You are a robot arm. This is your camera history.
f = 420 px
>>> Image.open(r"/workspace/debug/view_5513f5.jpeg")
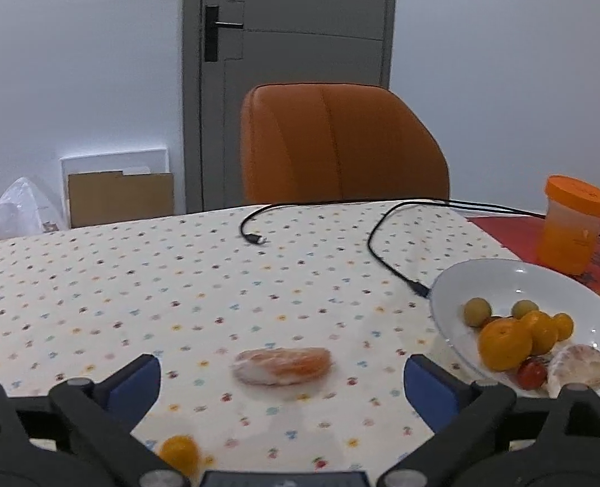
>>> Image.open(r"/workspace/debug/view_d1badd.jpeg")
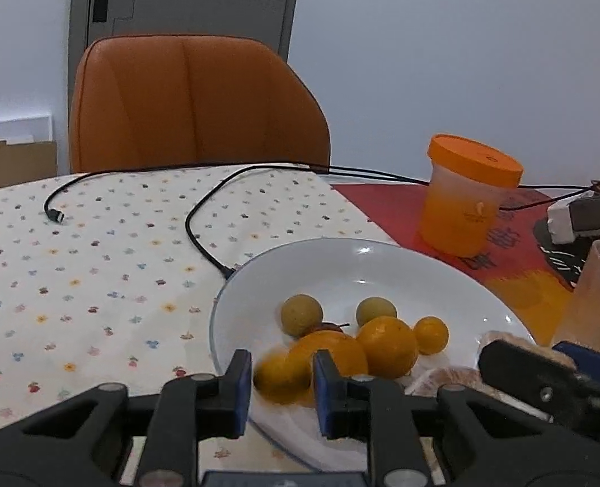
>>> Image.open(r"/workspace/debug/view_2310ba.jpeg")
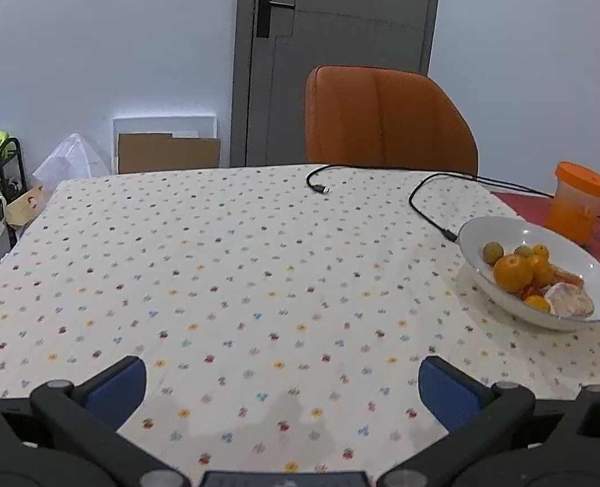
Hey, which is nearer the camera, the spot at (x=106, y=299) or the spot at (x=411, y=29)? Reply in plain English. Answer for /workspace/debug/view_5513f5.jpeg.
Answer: Pretty sure it's the spot at (x=106, y=299).
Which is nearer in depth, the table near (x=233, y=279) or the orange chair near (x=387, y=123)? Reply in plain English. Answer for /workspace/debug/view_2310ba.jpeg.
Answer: The table is closer.
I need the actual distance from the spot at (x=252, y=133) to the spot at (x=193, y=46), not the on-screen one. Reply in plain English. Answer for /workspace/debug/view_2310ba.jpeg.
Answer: It comes to 47.6 cm.
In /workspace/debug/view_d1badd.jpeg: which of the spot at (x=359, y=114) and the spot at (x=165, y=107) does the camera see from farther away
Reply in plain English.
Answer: The spot at (x=359, y=114), by depth.
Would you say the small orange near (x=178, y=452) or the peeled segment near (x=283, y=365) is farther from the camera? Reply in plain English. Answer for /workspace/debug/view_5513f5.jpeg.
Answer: The farther one is the peeled segment.
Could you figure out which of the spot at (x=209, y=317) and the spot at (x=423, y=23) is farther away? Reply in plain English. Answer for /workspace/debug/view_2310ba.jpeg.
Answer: My answer is the spot at (x=423, y=23).
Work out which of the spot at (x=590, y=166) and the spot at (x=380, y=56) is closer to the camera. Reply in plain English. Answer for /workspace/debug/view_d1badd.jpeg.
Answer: Pretty sure it's the spot at (x=590, y=166).
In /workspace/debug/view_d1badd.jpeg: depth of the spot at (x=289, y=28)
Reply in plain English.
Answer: I'd estimate 159.3 cm.
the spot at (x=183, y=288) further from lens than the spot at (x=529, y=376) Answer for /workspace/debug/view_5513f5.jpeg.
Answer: Yes.
